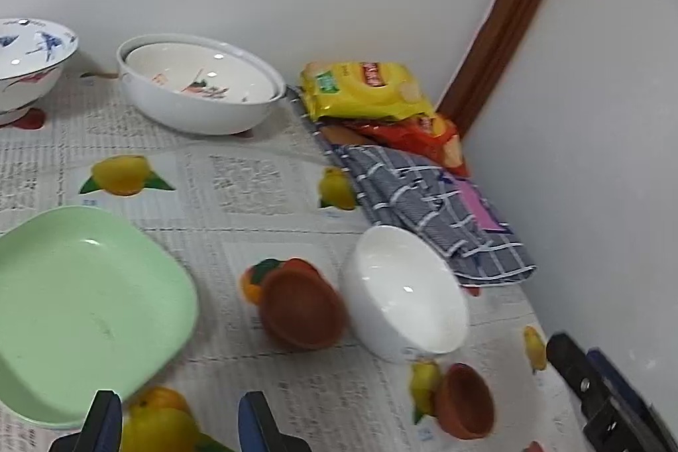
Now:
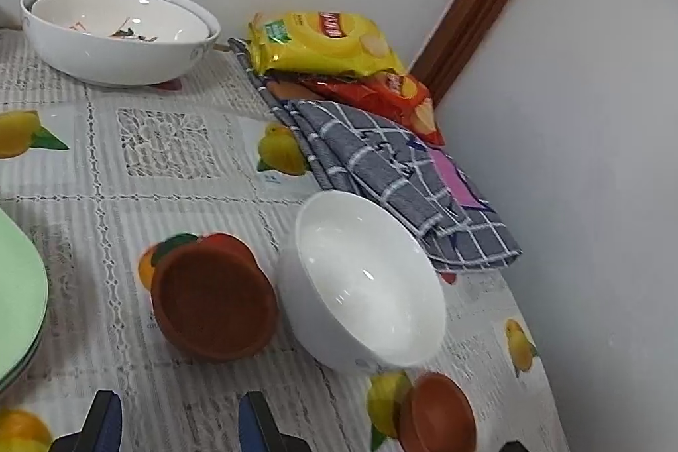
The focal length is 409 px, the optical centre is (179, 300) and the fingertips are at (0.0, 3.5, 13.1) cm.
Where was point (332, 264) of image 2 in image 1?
[382, 281]
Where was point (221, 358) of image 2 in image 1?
[310, 349]
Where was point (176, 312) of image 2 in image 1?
[276, 317]
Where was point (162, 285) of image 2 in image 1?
[266, 298]
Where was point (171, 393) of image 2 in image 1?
[271, 375]
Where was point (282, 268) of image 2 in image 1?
[345, 285]
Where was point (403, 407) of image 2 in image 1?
[437, 392]
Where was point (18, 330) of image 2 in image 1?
[168, 328]
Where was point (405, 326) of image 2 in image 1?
[439, 328]
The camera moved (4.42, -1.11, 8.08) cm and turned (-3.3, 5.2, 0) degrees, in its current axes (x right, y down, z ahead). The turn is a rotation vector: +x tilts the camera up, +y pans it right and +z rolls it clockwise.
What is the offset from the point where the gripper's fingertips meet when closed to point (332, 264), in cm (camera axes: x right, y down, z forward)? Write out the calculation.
Match in image 1: (382, 281)
Lens distortion: too large to triangulate
Depth ≈ 27.1 cm
Right of the camera ≈ 10.7 cm
Down from the camera ≈ -2.5 cm
From the fingertips = (right, down, depth) − fingertips = (10.7, -2.5, 27.1) − (0.0, 3.5, 13.1) = (10.7, -6.0, 14.0) cm
Between the fingers? no
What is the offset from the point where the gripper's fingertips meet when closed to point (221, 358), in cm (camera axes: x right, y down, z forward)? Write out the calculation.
Match in image 1: (310, 349)
Lens distortion: too large to triangulate
Depth ≈ 19.8 cm
Right of the camera = (x − centre x) × depth / focal length = (221 − 179) × 19.8 / 409 = 2.0 cm
Down from the camera = (y − centre y) × depth / focal length = (358 − 300) × 19.8 / 409 = 2.8 cm
From the fingertips = (right, down, depth) − fingertips = (2.0, 2.8, 19.8) − (0.0, 3.5, 13.1) = (2.0, -0.7, 6.7) cm
Between the fingers? no
